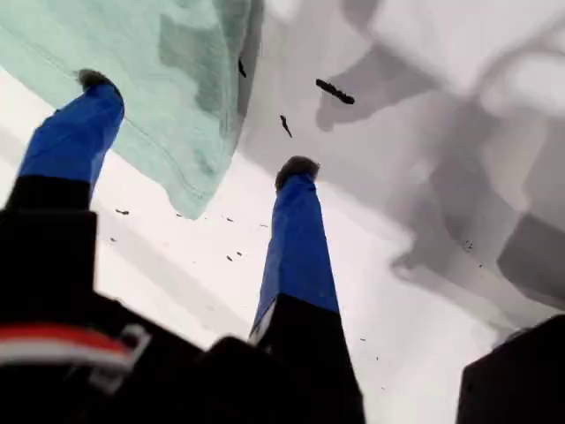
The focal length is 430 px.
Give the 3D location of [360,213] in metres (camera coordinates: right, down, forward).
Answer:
(0.036, 0.001, 0.193)

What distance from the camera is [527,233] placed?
0.533ft

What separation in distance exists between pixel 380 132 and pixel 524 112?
48 mm

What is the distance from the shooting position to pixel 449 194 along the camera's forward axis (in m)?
0.17

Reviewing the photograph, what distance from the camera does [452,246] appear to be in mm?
180

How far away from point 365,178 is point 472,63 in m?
0.06

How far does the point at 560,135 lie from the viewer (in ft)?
0.47

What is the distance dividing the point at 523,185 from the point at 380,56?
0.224 feet

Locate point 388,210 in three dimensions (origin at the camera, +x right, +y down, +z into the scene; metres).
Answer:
(0.047, -0.001, 0.185)

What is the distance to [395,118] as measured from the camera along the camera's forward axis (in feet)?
0.54

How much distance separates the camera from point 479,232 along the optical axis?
17.1cm

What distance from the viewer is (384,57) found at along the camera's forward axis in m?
0.15

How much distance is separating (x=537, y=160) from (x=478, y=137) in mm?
20

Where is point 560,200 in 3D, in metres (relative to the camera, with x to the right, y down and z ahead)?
(0.097, -0.004, 0.152)

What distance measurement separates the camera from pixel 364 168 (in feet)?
0.59

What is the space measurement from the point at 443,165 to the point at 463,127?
0.02 metres

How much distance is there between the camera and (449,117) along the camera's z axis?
15.5cm

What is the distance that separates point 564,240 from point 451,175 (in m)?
0.04
